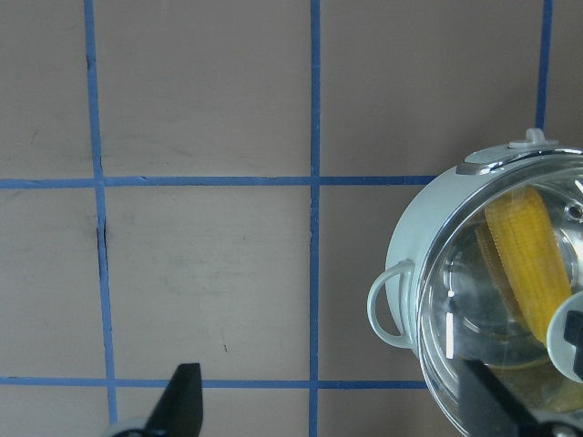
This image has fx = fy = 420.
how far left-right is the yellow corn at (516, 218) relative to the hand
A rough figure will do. 18cm right
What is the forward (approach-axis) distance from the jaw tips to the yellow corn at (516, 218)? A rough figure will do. around 21cm
